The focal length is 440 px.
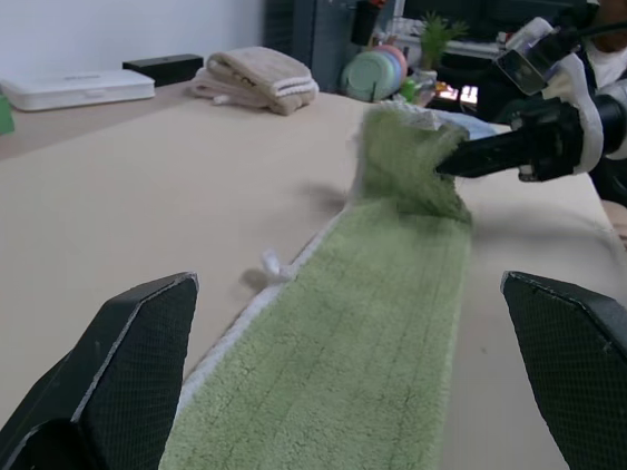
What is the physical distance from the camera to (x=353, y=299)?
27.8cm

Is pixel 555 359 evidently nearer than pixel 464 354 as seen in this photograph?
Yes

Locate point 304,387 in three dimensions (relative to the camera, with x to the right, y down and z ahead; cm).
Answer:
(-0.4, 7.4, 21.2)

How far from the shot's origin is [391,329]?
0.840 ft

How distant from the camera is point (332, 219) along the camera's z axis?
37.8 cm

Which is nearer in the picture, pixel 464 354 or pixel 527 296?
pixel 527 296

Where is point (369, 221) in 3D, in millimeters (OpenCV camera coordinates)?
(48, -12, 381)

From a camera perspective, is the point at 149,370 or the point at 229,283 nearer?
the point at 149,370

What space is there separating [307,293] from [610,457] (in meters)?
0.220

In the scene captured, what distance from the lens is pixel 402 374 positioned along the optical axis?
22.5 cm

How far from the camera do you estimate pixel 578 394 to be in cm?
7.3

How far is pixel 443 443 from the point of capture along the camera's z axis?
0.630ft

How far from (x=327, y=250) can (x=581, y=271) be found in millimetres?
206

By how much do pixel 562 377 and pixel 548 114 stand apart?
324mm

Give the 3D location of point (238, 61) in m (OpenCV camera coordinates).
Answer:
(-0.114, -0.266, 0.680)

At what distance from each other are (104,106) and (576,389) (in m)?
0.693

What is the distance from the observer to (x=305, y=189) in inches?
17.08

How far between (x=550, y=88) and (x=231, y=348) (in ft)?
1.075

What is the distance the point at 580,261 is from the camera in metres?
0.367

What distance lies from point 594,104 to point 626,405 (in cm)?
35.2

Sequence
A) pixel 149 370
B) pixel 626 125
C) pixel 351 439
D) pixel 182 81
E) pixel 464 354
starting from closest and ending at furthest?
pixel 149 370 → pixel 351 439 → pixel 464 354 → pixel 626 125 → pixel 182 81

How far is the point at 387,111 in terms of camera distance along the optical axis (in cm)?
39.4

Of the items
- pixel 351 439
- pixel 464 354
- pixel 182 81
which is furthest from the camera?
pixel 182 81
